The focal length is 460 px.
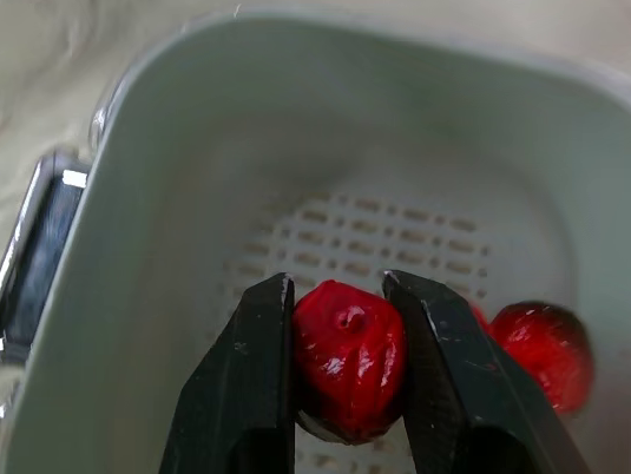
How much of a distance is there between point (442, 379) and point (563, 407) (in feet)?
0.293

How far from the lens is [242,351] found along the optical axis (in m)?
0.065

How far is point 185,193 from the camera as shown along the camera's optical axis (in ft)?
0.478

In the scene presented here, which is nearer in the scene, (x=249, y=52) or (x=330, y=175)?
(x=249, y=52)

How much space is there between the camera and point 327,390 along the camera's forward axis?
0.072m

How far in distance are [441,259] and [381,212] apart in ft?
0.087

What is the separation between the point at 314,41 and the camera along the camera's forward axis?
11.8 cm

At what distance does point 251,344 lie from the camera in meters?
0.066

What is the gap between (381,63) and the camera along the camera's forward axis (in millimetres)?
122

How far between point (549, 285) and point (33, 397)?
148 mm

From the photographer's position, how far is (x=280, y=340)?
0.067m

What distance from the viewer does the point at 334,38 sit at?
117mm

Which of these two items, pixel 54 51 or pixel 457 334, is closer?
pixel 457 334

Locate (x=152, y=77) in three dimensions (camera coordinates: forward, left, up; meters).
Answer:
(0.109, 0.039, 0.038)

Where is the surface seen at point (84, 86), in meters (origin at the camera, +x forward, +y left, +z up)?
(0.188, 0.096, 0.063)

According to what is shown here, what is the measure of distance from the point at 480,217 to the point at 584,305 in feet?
0.136

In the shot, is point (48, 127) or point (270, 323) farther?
point (48, 127)
